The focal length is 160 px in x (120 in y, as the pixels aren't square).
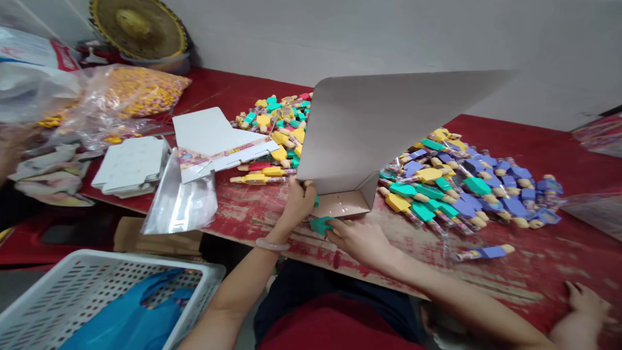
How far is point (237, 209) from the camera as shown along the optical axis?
0.50 metres

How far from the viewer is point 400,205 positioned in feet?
1.73

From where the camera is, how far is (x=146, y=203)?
0.50m

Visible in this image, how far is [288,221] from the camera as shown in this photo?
1.025 feet

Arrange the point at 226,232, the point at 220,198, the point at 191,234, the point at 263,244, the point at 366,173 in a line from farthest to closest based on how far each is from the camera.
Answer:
the point at 191,234 > the point at 220,198 > the point at 226,232 > the point at 366,173 > the point at 263,244

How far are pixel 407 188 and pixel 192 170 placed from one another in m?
0.68

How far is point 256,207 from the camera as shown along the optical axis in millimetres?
507

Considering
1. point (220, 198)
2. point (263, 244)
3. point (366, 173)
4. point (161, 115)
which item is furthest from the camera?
point (161, 115)

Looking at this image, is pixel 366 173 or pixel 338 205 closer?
pixel 366 173

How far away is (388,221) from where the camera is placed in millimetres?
518

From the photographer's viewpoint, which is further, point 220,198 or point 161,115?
point 161,115

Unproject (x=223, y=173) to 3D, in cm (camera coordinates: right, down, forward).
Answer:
(-31.0, -0.9, 56.7)

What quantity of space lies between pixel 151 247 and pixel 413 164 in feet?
3.63

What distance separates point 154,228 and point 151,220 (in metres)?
0.03

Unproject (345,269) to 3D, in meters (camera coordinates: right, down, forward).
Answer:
(0.087, 0.320, 0.423)

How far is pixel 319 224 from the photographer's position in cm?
36.1

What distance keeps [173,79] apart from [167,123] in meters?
0.34

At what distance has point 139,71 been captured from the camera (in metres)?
0.71

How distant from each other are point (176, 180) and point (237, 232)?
293 mm

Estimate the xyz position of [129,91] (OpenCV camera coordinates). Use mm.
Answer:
(-819, -500, 701)

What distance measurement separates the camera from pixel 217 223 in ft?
1.55

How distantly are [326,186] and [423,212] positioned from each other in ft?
1.11

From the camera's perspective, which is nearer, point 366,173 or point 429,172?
point 366,173
